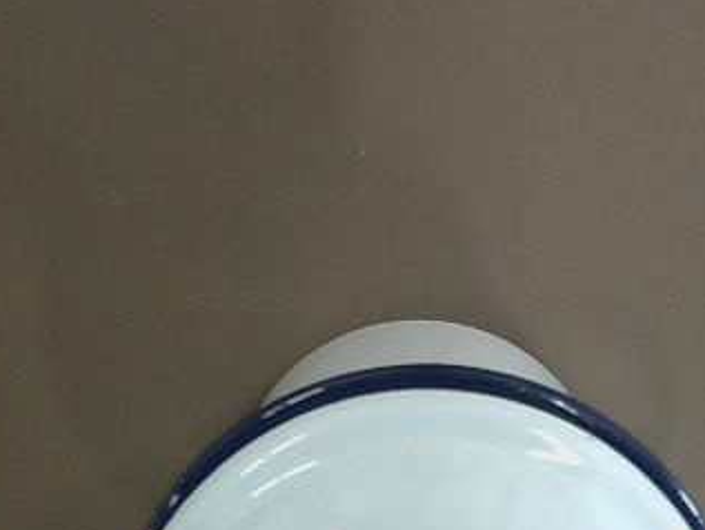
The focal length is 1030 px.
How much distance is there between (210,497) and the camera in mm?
161

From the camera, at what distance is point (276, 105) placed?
27.2 centimetres

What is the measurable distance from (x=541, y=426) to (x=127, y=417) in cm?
15.0

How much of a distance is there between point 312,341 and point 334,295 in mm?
14

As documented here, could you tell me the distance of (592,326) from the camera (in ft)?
0.897

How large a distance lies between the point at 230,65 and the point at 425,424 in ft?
0.472

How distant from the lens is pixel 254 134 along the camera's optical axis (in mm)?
273

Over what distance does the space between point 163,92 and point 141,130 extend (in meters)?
0.012

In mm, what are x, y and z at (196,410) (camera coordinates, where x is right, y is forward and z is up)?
(-42, 278, -39)

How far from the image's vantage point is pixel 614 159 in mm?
270

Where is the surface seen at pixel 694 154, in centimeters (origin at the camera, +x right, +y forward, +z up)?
(8.9, 27.0, 2.9)

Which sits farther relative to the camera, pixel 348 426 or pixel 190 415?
pixel 190 415

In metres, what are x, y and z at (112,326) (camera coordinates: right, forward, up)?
(-0.064, 0.277, -0.016)

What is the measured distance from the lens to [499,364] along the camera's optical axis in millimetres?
246

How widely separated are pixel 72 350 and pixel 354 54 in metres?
0.109

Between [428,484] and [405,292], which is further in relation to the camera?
[405,292]

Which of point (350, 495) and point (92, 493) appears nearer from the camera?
point (350, 495)

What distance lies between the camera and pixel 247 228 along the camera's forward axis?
0.274 meters

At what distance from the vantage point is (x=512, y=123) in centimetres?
27.1

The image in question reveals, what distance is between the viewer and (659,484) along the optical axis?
0.167 meters

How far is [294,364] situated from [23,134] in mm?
94
